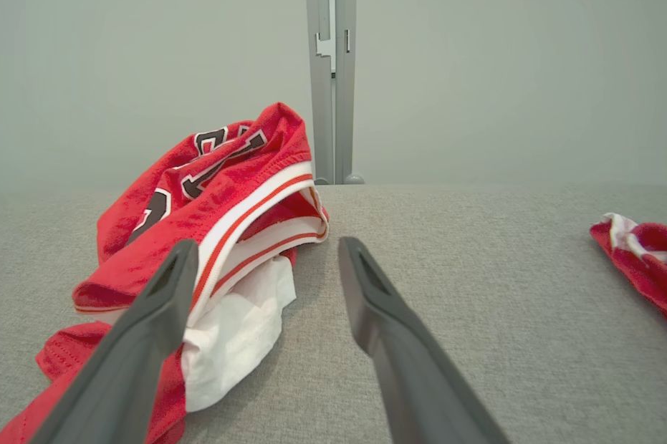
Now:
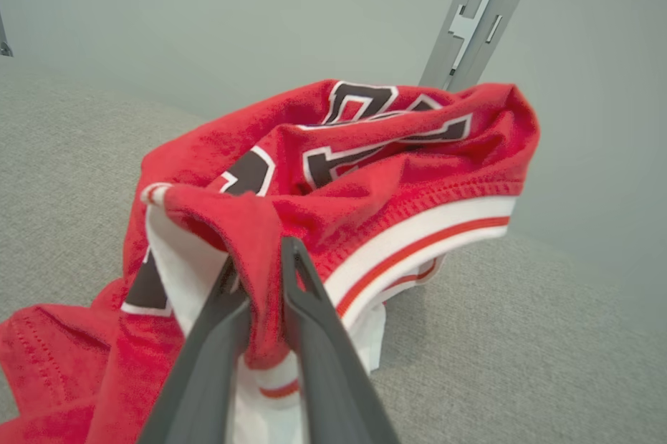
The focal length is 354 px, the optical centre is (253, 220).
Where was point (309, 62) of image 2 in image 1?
[223, 114]
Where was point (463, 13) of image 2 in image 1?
[321, 38]
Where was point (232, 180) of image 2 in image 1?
[149, 212]
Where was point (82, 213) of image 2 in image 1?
[74, 279]
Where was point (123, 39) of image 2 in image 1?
[69, 148]
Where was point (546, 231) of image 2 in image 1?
[463, 174]
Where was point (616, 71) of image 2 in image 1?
[449, 37]
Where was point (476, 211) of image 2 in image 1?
[284, 178]
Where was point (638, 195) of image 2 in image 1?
[515, 119]
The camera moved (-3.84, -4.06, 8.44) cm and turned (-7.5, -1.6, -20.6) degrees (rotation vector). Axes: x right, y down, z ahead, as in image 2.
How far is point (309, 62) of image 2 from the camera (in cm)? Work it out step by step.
Same point in image 1: (223, 114)
Lens distortion: small
With the camera's turn undone = (223, 114) rotated by (7.5, 1.6, 20.6) degrees = (281, 60)
Parallax in x = 281 - 309 = -28 px
Pixels from centre = 281 - 253 = 28 px
Depth = (focal length · move right - pixels from centre · move ahead) / parallax = (354 · (-3.84) - 28 · 8.44) / (-28) = (-1359.36 - 236.32) / (-28) = -1595.68 / (-28) = 57.0 cm
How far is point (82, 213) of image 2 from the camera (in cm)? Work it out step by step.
Same point in image 1: (74, 279)
Lens distortion: small
With the camera's turn undone = (74, 279) rotated by (7.5, 1.6, 20.6) degrees = (85, 169)
Parallax in y = 169 - 213 = -44 px
Pixels from centre = 169 - 220 = -51 px
Depth = (focal length · move down - pixels from centre · move ahead) / parallax = (354 · (-4.06) - (-51) · 8.44) / (-44) = (-1437.24 - (-430.44)) / (-44) = -1006.8 / (-44) = 22.9 cm
